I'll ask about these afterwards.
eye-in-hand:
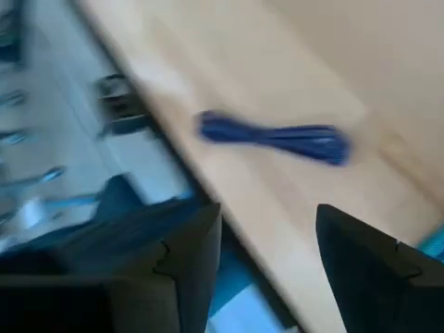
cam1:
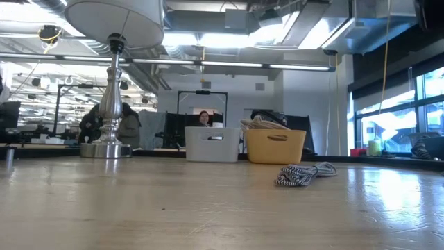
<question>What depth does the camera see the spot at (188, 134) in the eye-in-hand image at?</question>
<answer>13.8in.</answer>
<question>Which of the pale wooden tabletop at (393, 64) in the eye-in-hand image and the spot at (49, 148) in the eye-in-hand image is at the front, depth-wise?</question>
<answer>The pale wooden tabletop at (393, 64) in the eye-in-hand image.</answer>
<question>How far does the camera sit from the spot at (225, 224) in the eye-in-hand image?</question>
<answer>13.0in.</answer>
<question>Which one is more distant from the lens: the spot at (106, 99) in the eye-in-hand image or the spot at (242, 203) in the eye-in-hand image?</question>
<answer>The spot at (106, 99) in the eye-in-hand image.</answer>
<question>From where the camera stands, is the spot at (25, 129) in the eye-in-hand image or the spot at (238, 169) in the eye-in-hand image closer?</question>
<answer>The spot at (238, 169) in the eye-in-hand image.</answer>
